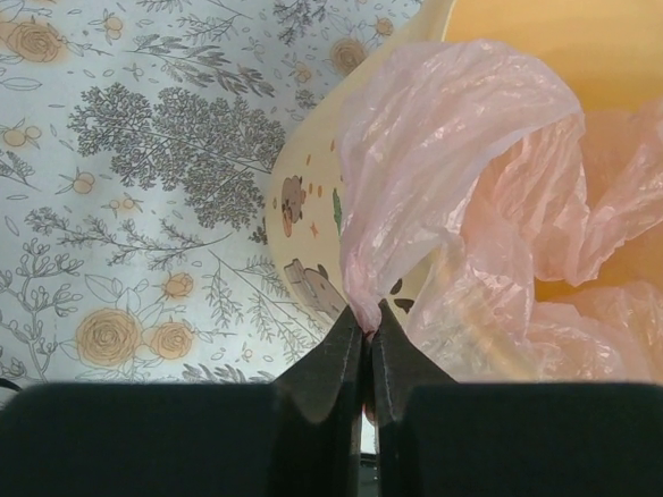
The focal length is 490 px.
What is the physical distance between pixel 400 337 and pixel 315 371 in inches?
1.07

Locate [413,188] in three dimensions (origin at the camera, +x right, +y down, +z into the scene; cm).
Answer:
(2.2, -1.6, 13.0)

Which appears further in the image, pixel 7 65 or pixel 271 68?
pixel 271 68

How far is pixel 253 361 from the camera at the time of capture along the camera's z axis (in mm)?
384

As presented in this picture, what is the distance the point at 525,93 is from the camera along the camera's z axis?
14.8cm

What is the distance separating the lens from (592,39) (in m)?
0.27

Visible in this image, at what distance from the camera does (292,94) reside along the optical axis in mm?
415

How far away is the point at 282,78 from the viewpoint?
0.41m

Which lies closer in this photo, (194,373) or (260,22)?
(194,373)

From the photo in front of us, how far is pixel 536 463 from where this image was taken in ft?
0.10

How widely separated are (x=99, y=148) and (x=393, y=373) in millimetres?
326

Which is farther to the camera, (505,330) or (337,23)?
(337,23)

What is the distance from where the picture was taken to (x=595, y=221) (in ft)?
0.79

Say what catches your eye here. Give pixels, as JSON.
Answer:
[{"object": "trash bag", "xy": [484, 184]}]

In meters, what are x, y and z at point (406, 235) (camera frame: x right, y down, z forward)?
(0.020, -0.003, 0.128)

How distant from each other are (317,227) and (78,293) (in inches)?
7.00

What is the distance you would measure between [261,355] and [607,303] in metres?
0.25

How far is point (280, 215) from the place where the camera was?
335mm
